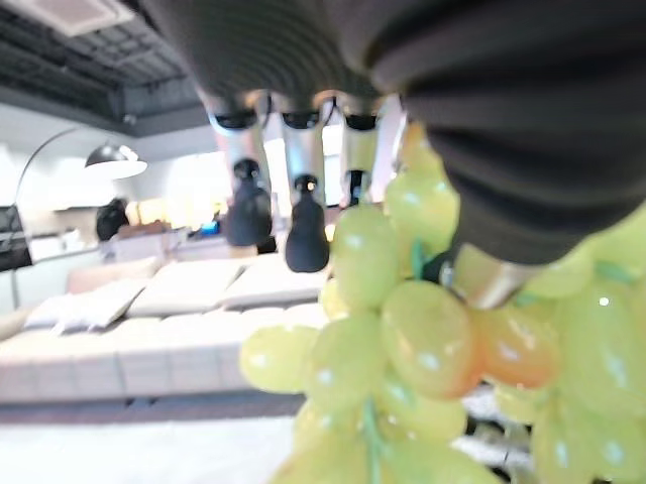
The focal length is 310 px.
The camera sees the spot at pixel (196, 440) at a depth of 134.7 centimetres.
Measured from the camera, the spot at pixel (225, 31) is 6.4 centimetres away.
From the viewpoint of this photo, the spot at pixel (333, 267) is 11.0 centimetres away.
Between the spot at pixel (242, 222) and the spot at pixel (285, 33), the one that comes first in depth is the spot at pixel (285, 33).
The distance between the lens and the spot at pixel (522, 265) is 7.0 centimetres.
Looking through the camera, the spot at pixel (244, 206) is about 11.2 centimetres away.
